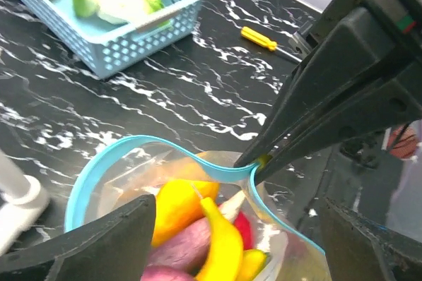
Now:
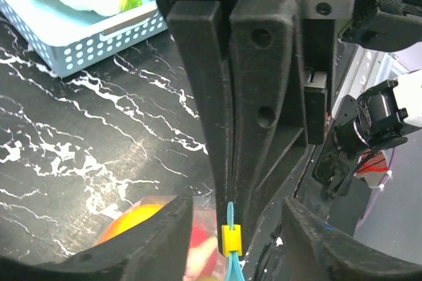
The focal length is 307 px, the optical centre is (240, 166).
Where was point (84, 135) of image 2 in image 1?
[124, 124]
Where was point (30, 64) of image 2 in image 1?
[77, 71]
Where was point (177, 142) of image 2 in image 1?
[206, 126]
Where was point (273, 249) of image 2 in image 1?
[307, 220]
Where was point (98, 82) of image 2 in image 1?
[133, 81]
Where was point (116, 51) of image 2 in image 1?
[147, 53]
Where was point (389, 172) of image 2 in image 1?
[420, 144]
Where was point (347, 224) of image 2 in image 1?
[382, 195]
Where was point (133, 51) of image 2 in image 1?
[162, 54]
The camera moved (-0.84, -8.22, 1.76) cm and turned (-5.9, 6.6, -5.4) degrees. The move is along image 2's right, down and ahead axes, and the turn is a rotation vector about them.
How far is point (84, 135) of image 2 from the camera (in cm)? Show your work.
In image 1: (124, 124)
Lens distortion: small
With the camera's turn undone = (124, 124) rotated by (5.9, -6.6, 5.4) degrees = (85, 75)
Disparity in y = 75 - 135 = -60 px
Pixels from centre = 75 - 166 = -91 px
Depth = (focal length * move down - pixels from centre * move ahead) / disparity = (307 * (-8.22) - (-91) * 1.76) / (-60) = (-2523.54 - (-160.16)) / (-60) = -2363.38 / (-60) = 39.4 cm
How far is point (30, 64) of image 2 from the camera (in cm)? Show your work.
In image 1: (77, 71)
Lens distortion: small
With the camera's turn undone = (77, 71) rotated by (5.9, -6.6, 5.4) degrees = (33, 8)
Disparity in y = 8 - 64 = -56 px
Pixels from centre = 8 - 166 = -158 px
Depth = (focal length * move down - pixels from centre * move ahead) / disparity = (307 * (-8.22) - (-158) * 1.76) / (-56) = (-2523.54 - (-278.08)) / (-56) = -2245.46 / (-56) = 40.1 cm
